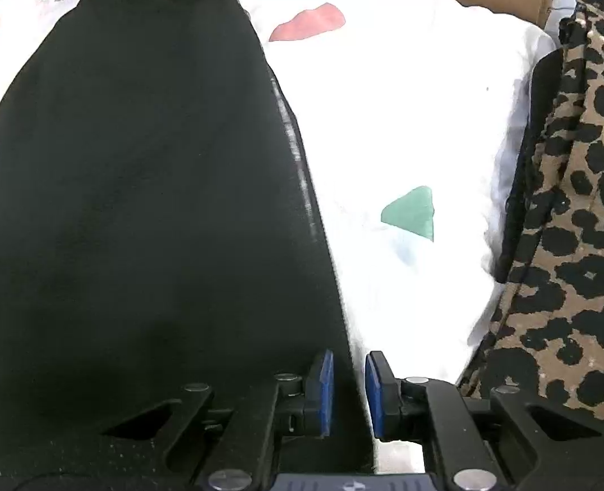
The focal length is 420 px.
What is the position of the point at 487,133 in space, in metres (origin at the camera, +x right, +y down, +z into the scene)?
(0.127, -0.080, 0.263)

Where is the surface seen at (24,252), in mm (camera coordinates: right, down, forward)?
(-146, 2, 183)

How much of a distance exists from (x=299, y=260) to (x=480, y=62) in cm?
24.8

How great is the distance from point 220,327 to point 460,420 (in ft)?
0.33

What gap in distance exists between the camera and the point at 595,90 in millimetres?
173

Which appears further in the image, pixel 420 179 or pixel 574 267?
pixel 420 179

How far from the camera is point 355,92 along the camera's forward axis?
0.964 feet

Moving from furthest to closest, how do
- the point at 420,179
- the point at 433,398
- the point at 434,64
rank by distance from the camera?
the point at 434,64 > the point at 420,179 > the point at 433,398

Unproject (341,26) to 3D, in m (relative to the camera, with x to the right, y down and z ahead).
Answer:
(0.031, -0.207, 0.354)

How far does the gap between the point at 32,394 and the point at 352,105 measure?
266mm

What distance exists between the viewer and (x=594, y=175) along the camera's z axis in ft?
0.55

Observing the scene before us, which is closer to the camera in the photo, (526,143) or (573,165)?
(573,165)

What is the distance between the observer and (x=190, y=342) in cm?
15.3

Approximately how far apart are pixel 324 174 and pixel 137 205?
0.381 ft

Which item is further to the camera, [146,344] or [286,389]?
[146,344]

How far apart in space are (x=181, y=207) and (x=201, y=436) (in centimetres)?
12.2

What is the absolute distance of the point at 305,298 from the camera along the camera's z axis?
159mm

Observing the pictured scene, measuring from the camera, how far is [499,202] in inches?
9.36

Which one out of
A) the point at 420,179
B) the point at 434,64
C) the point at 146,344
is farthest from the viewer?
the point at 434,64

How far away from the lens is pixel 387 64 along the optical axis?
1.008ft

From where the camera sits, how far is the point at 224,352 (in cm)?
15.1

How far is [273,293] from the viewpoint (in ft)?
0.52
